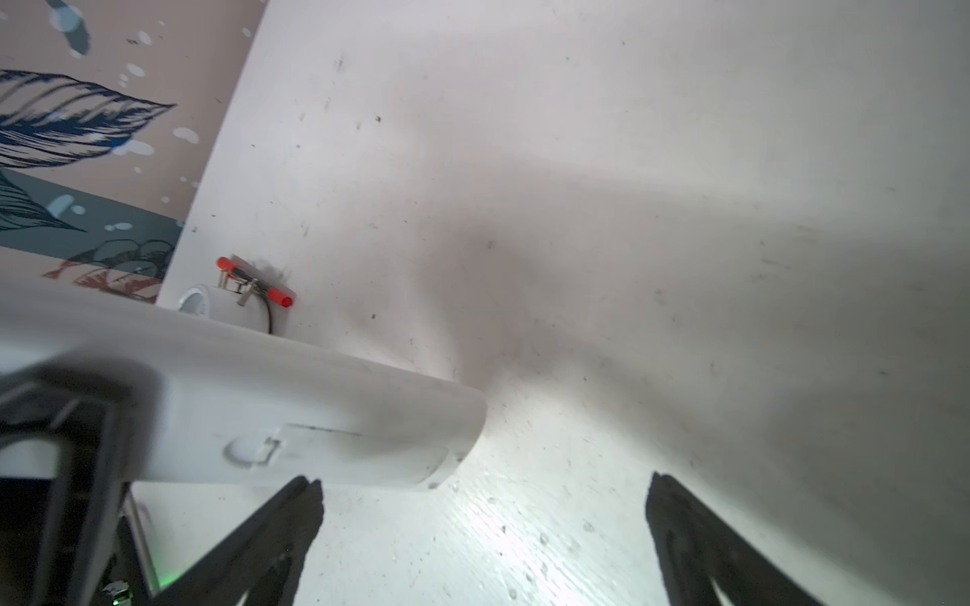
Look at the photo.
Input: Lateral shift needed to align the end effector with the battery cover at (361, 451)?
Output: 1.5 in left
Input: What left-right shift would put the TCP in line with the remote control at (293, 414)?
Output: 2.0 in left
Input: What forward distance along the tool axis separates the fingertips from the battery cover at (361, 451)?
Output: Around 0.6 in
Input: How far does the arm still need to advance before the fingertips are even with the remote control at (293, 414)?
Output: Around 0.4 in
